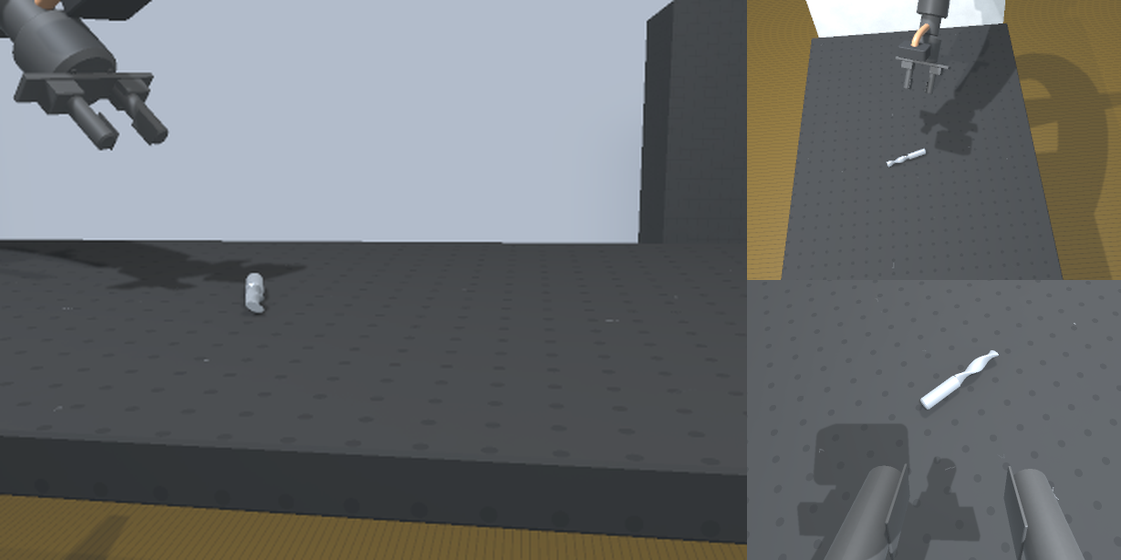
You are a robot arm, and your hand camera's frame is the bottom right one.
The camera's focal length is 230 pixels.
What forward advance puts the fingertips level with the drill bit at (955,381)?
142 mm

